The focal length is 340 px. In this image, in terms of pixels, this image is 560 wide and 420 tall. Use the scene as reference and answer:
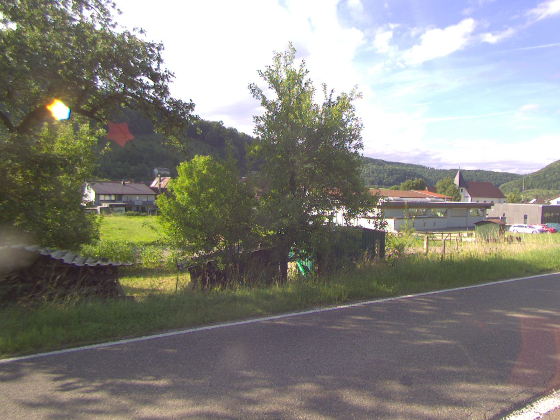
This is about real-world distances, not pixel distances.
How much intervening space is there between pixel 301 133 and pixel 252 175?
5.49 feet

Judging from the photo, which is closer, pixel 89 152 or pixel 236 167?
pixel 236 167

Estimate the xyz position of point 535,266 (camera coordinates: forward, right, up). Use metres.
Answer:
(9.62, 7.12, -1.51)

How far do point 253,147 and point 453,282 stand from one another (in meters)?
5.31

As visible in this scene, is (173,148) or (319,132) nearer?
(319,132)

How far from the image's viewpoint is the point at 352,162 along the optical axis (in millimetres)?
8936

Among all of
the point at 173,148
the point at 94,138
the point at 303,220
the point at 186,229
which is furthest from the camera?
the point at 94,138

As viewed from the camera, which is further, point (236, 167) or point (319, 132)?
point (236, 167)

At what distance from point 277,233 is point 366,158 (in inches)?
119

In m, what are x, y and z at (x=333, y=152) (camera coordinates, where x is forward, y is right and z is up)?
(7.91, 1.22, 1.26)

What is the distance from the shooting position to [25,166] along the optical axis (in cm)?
575

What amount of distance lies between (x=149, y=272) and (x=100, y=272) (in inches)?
284

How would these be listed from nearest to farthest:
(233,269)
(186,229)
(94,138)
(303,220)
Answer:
(186,229), (303,220), (233,269), (94,138)

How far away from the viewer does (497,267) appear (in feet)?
28.8

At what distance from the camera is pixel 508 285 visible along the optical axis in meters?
7.15

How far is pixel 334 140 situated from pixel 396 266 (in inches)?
124

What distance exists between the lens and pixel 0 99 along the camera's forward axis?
763cm

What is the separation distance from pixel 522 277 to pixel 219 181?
24.3ft

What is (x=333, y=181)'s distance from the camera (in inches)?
353

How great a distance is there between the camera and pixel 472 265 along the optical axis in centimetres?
844

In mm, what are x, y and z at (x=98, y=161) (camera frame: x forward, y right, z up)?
(10715, -5655, 1438)

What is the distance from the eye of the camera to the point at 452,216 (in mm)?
69498

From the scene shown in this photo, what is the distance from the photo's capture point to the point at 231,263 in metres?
7.92
